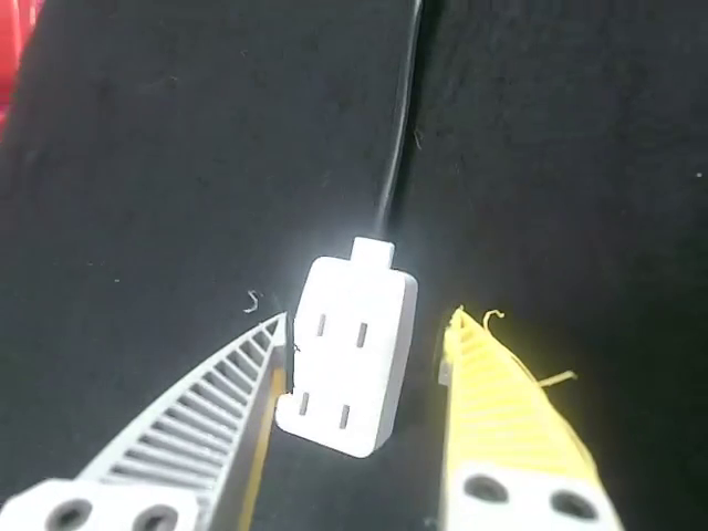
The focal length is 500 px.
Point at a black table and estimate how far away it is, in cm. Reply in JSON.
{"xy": [134, 166], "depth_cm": 18.5}
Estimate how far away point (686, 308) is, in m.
0.12
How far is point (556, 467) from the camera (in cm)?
8.0
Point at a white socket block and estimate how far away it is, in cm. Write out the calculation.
Pixel: (349, 354)
Opposite edges: (328, 447), (371, 239)
Apparent size = √((371 − 328)² + (447 − 239)²) = 212 px
Real size ≈ 5.6 cm
Depth = focal length × real size ÷ apparent size = 500 × 5.6 ÷ 212 = 13.2 cm
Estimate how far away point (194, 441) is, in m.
0.09
